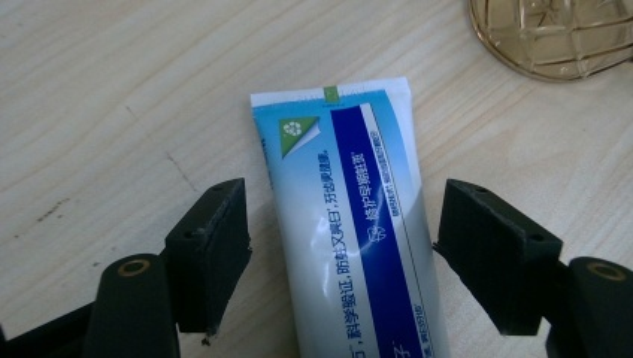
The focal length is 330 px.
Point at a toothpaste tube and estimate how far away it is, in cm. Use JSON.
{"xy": [351, 224], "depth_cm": 9.5}
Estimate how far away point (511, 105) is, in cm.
13.0
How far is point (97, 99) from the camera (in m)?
0.127
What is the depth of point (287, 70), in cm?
13.2
